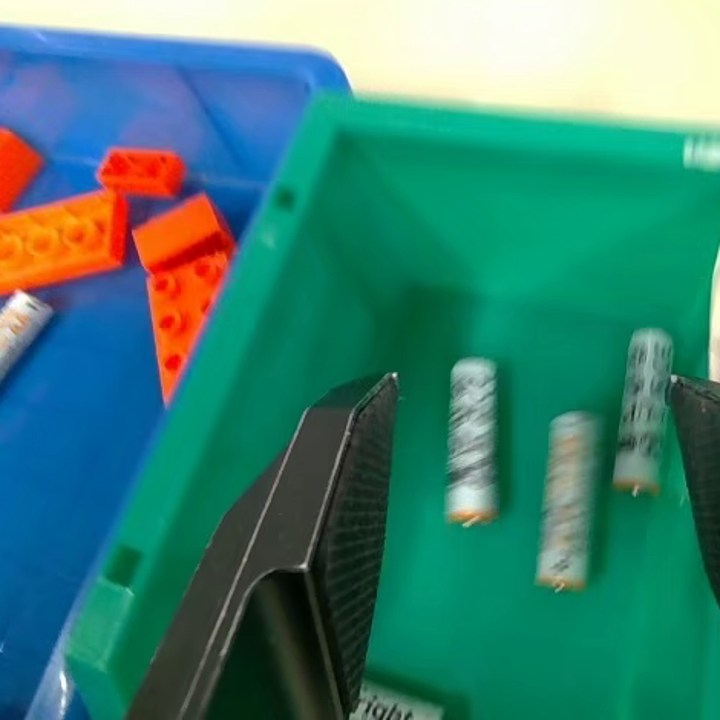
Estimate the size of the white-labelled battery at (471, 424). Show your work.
Physical size ≈ 5.3 cm
Endpoints: (471, 357), (471, 523)
Apparent size = 523 − 357 = 166 px
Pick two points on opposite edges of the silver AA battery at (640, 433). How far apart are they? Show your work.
Physical size ≈ 5.2 cm
Endpoints: (634, 493), (653, 329)
Apparent size = √((653 − 634)² + (493 − 329)²) = 165 px
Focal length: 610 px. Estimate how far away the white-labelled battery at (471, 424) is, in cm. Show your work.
Depth = focal length × physical size ÷ apparent size = 610 × 5.3 ÷ 166 = 19.5 cm
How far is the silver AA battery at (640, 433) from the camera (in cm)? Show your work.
Depth = focal length × physical size ÷ apparent size = 610 × 5.2 ÷ 165 = 19.2 cm
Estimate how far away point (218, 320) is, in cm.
14.8
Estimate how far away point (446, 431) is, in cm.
20.4
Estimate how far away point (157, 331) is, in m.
0.23
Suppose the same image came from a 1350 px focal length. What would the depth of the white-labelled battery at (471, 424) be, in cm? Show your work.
Depth = focal length × physical size ÷ apparent size = 1350 × 5.3 ÷ 166 = 43.1 cm
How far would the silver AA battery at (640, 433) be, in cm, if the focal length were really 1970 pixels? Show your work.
Depth = focal length × physical size ÷ apparent size = 1970 × 5.2 ÷ 165 = 62.1 cm
